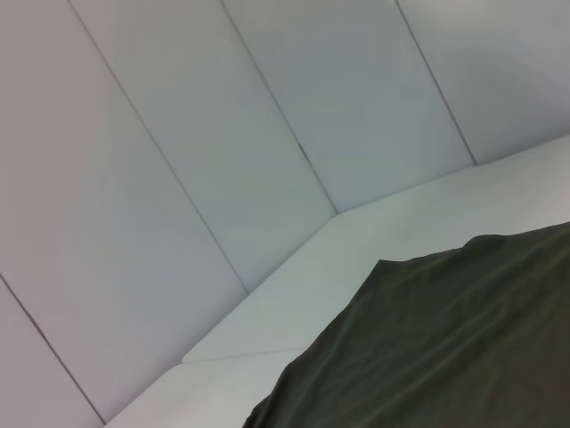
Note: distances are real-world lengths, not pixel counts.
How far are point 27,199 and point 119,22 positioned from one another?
1.386 ft

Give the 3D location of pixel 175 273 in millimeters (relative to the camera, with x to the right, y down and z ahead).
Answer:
(-236, 115, 1110)

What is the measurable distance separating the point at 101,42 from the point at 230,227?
46.4cm

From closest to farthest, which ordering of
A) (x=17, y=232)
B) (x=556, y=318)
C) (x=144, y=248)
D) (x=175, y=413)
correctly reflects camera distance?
(x=556, y=318)
(x=175, y=413)
(x=17, y=232)
(x=144, y=248)

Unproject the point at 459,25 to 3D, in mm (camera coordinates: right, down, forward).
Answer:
(320, -364, 1033)

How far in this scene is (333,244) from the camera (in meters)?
1.19

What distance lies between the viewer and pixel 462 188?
3.416 ft

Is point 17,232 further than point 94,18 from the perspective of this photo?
No

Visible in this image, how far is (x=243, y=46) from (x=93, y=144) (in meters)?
0.49

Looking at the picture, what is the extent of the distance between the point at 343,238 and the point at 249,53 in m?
0.53

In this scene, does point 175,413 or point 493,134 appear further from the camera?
point 493,134

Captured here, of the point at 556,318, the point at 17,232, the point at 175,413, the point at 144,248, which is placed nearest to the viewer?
the point at 556,318

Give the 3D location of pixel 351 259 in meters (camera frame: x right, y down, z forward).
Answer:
(0.115, 0.080, 1.011)

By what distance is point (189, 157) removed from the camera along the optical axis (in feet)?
3.88

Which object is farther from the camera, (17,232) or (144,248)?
(144,248)

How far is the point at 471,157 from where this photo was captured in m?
1.15

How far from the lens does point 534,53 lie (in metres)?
0.98

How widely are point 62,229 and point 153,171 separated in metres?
0.22

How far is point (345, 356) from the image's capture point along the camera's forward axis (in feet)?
2.13

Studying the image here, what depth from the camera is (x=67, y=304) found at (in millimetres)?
957

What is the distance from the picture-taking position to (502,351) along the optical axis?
19.39 inches

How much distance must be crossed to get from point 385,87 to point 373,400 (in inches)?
31.85

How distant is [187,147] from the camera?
3.881 ft
